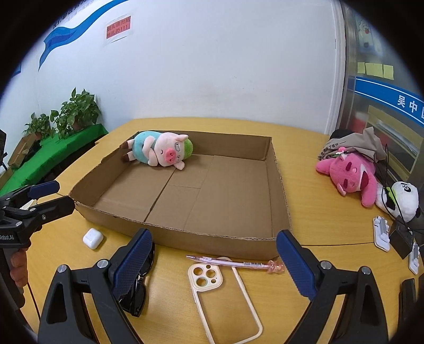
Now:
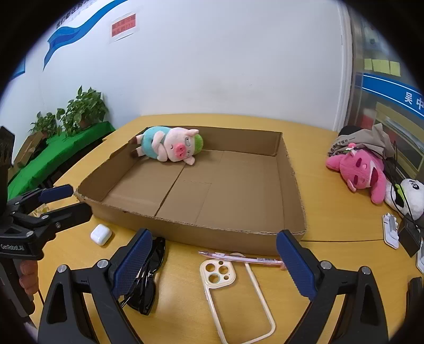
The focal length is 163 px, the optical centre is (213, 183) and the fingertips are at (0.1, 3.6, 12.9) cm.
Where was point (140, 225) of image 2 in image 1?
[132, 229]
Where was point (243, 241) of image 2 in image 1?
[229, 246]
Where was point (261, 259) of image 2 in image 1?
[248, 263]
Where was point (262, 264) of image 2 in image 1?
[249, 268]
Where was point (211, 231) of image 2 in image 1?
[198, 237]
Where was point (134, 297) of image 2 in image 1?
[125, 299]
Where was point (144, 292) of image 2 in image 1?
[135, 294]
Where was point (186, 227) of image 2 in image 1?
[175, 233]
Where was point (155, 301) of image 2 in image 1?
[145, 303]
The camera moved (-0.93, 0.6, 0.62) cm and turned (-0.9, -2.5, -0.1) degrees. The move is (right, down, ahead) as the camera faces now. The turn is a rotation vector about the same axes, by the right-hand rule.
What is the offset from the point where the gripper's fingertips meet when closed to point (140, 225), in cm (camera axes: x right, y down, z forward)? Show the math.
Same point in image 1: (132, 229)
Lens distortion: too large to triangulate
Depth by eye ≈ 25.0 cm
Right of the camera ≈ -12.2 cm
Down from the camera ≈ 7.2 cm
Offset = (right, down, depth) - fingertips = (-12.2, 7.2, 25.0) - (0.1, 3.6, 12.9) = (-12.3, 3.6, 12.1) cm
Between the fingers? no
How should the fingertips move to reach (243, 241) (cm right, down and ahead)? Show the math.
Same point in image 1: (229, 246)
Lens distortion: small
With the camera's turn undone = (229, 246) rotated by (0.9, 2.5, 0.1) degrees = (236, 243)
Shift in x = 236 - 243 = -7 px, too small to triangulate
Depth by eye ≈ 21.4 cm
Right of the camera ≈ 4.2 cm
Down from the camera ≈ 8.2 cm
Offset = (right, down, depth) - fingertips = (4.2, 8.2, 21.4) - (0.1, 3.6, 12.9) = (4.1, 4.6, 8.5) cm
Between the fingers? no
